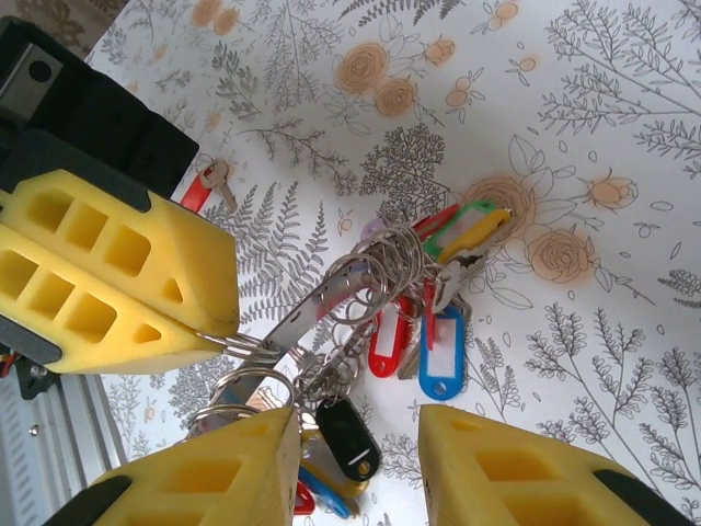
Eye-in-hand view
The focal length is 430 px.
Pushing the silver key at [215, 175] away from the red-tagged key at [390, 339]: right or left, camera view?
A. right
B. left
B. left

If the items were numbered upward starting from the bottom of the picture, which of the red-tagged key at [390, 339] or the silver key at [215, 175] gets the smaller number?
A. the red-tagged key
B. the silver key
A. the red-tagged key

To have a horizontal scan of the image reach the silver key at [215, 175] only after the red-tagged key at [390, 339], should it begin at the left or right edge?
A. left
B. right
B. right

